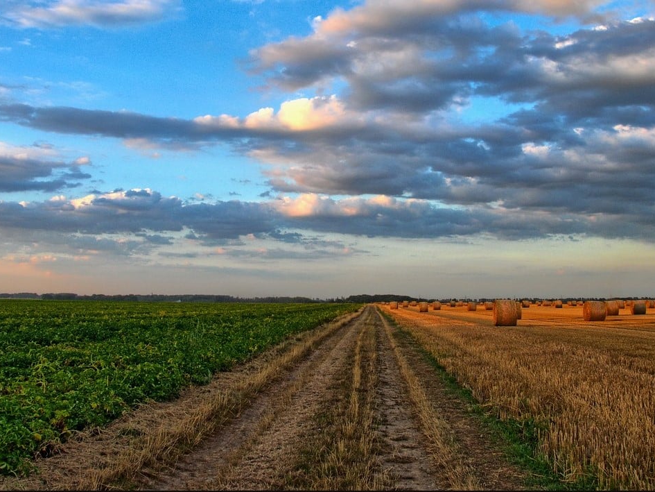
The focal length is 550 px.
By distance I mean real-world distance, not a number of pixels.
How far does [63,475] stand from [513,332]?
88.0 feet

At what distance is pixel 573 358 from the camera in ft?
58.1

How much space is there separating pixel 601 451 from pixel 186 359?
12.8m

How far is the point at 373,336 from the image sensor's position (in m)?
30.8

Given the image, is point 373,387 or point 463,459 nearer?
point 463,459

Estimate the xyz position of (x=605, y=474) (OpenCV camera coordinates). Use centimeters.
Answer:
(356, 293, 693)

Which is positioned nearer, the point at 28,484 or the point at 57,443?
the point at 28,484

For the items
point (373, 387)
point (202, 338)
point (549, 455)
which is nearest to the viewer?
point (549, 455)

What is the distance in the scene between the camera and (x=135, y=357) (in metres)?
17.8

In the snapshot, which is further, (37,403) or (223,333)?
(223,333)

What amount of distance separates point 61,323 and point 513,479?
35884mm

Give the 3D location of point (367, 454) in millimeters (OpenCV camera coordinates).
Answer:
(594, 3043, 8080)

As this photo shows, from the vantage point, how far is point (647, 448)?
750cm

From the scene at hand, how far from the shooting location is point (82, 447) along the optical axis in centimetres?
899

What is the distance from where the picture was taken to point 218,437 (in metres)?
9.59

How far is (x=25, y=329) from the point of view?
30.4 m

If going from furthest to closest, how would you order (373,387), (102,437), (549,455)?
(373,387), (102,437), (549,455)

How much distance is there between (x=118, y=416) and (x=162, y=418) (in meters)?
0.83

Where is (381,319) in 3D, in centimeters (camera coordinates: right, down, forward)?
(551, 745, 5582)

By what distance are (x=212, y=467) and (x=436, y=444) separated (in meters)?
3.43

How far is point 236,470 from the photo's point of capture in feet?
25.0

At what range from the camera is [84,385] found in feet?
41.1

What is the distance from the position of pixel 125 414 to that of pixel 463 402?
7.05 meters
